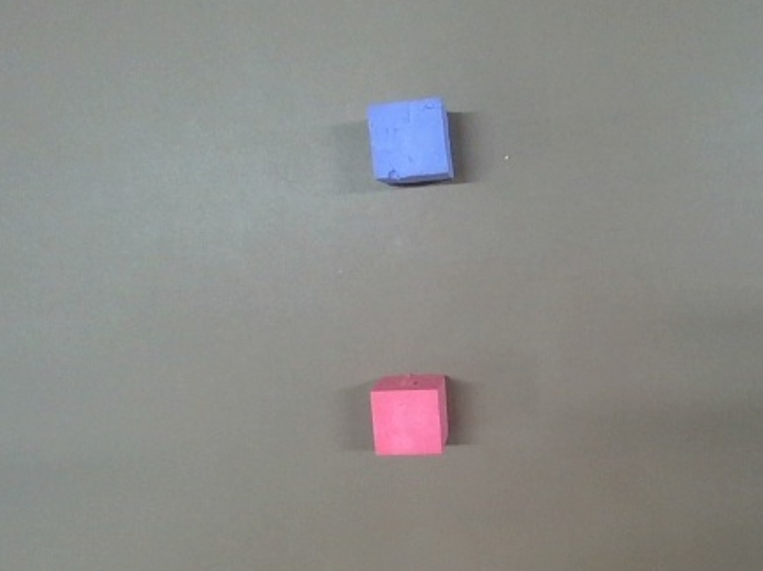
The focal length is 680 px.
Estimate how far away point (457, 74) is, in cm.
59.5
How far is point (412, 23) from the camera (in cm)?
58.8
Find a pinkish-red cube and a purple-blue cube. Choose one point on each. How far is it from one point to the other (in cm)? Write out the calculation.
Pinkish-red cube: at (406, 417), depth ≈ 60.0 cm
Purple-blue cube: at (410, 141), depth ≈ 55.4 cm
Offset across the image ≈ 22.8 cm
Depth offset = 60.0 - 55.4 = 4.6 cm
Distance = √(offset across the image² + depth offset²) = √(22.8² + 4.6²) = 23.3 cm
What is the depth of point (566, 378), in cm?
64.6
